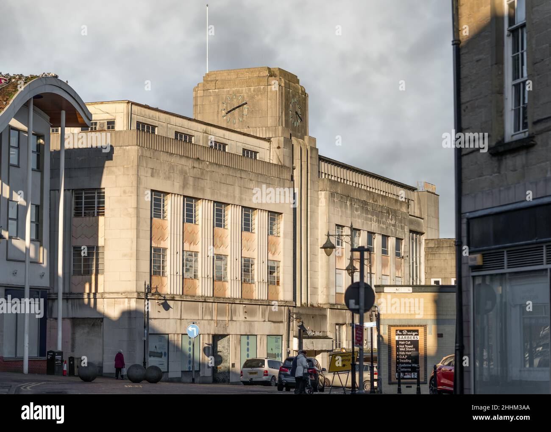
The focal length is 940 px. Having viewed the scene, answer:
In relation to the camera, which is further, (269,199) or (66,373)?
(269,199)

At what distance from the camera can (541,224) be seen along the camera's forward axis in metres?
18.1

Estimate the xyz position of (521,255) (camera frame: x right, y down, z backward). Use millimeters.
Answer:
(4920, 794, -18906)

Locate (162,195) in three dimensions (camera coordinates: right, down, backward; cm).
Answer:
(-685, -122, -5722)

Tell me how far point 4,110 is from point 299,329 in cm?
2933

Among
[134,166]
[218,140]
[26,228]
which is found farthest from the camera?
[218,140]

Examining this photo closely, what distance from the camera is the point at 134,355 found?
174 feet

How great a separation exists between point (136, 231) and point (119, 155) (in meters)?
4.64

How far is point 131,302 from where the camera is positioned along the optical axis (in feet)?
177

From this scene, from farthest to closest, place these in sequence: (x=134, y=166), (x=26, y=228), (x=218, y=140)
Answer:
(x=218, y=140), (x=134, y=166), (x=26, y=228)

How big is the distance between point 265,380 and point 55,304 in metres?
13.5

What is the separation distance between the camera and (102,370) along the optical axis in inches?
2087

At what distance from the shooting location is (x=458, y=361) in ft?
66.5

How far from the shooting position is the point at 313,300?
70.1m

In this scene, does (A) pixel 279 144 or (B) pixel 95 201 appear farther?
(A) pixel 279 144

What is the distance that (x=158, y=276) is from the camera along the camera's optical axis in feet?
185

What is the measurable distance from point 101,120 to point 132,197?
710cm

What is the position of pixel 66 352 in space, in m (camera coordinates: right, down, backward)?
(-12.09, 7.85, -54.56)

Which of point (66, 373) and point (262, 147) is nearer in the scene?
point (66, 373)

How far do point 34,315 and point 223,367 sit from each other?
15.5 m

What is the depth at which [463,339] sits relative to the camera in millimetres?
20328

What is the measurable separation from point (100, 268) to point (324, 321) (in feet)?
67.7
